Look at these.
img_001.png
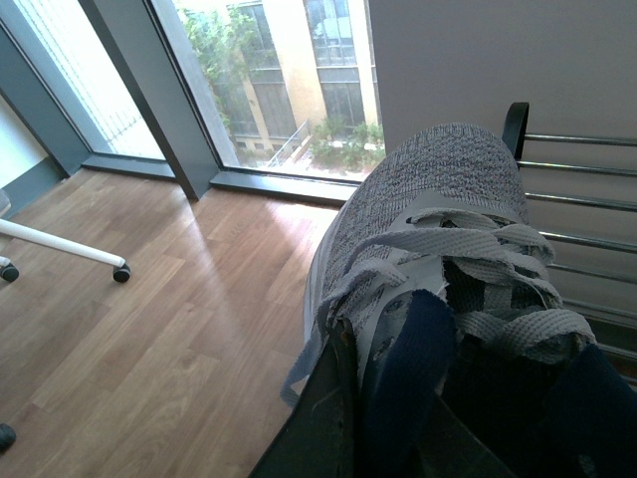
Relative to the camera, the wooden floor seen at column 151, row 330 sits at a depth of 1.037 m.
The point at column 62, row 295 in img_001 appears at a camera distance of 1.203 m.
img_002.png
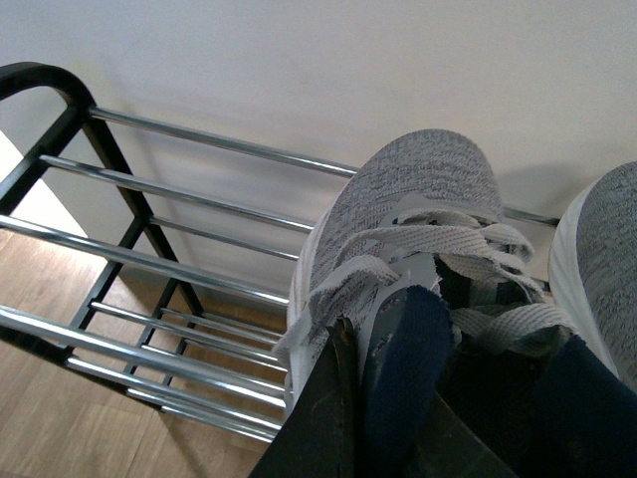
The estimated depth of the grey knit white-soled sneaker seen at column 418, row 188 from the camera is 0.143 m.
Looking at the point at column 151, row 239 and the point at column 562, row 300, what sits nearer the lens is the point at column 562, row 300.
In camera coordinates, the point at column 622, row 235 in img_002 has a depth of 0.209 m.
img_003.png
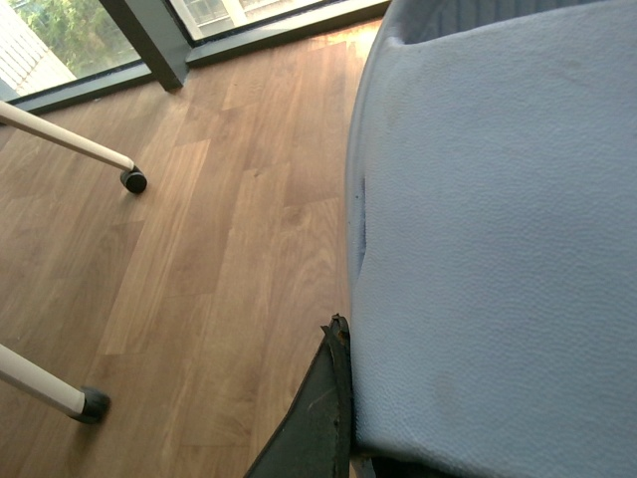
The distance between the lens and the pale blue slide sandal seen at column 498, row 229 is 0.063 m.
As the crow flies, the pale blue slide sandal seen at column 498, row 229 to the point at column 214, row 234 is 0.750 m.
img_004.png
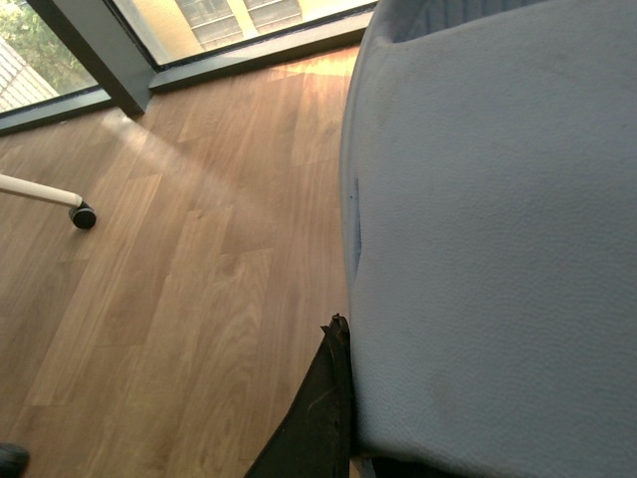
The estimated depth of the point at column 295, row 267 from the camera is 0.662 m.
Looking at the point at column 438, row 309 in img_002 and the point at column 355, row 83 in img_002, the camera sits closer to the point at column 438, row 309 in img_002.
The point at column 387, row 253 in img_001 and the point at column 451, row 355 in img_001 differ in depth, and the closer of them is the point at column 451, row 355 in img_001.
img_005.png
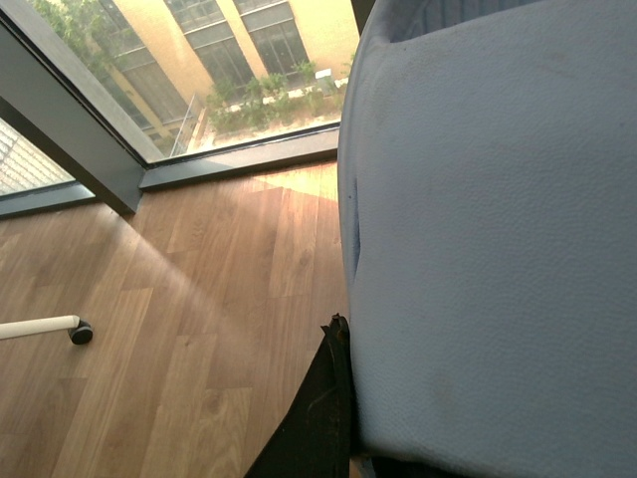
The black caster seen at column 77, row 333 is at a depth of 0.895 m.
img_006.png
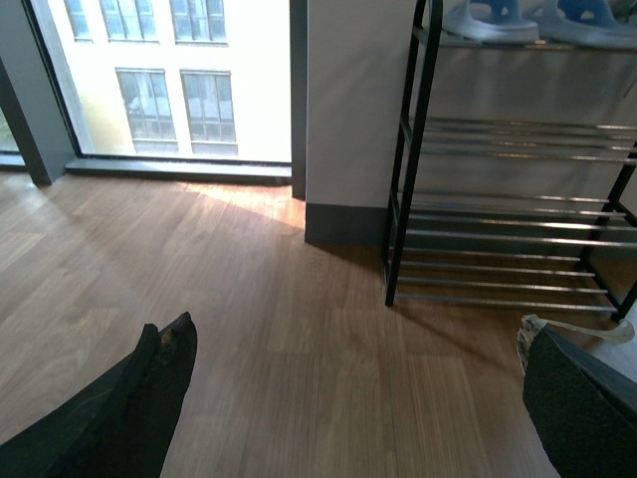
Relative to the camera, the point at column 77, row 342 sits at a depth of 0.749 m.
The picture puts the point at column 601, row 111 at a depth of 0.798 m.
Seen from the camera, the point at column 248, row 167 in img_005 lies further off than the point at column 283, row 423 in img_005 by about 1.024 m.
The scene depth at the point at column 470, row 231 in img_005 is 0.066 m.
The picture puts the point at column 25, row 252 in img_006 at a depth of 1.002 m.
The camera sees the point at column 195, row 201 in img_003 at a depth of 0.858 m.
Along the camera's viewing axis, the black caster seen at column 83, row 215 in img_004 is 0.910 m out.
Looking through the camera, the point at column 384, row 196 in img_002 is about 0.146 m away.
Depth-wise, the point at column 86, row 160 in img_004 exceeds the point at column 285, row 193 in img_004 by 0.340 m.
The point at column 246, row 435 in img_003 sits 0.536 m from the camera.
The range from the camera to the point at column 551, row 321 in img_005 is 0.061 m.
